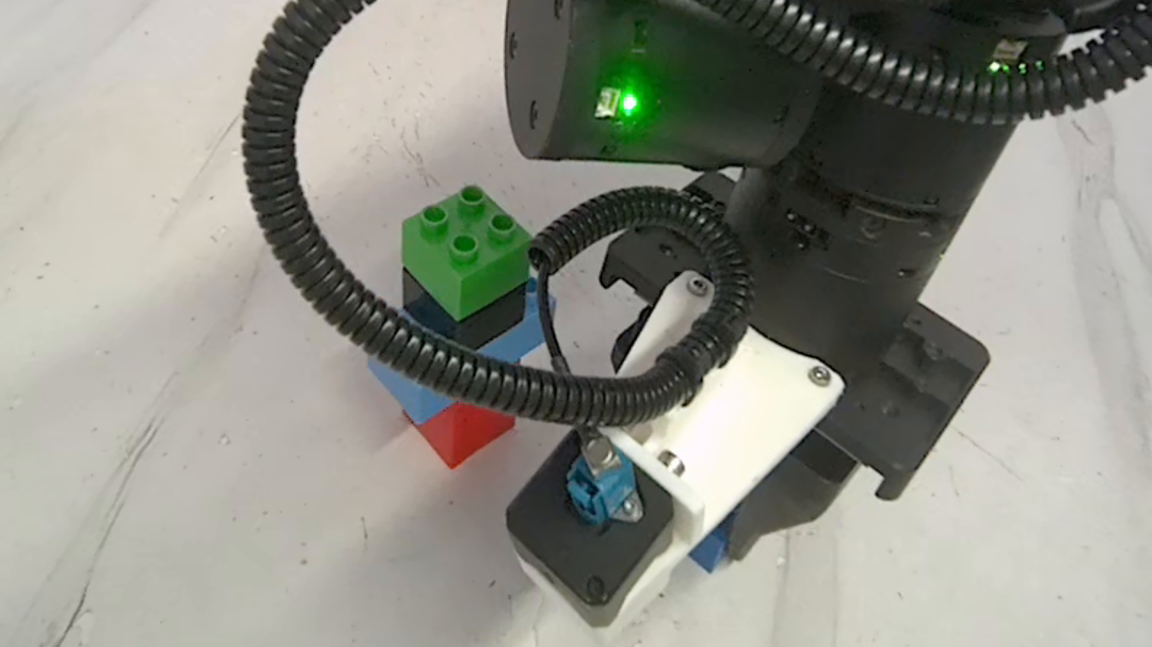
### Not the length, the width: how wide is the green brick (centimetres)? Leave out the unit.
3.8

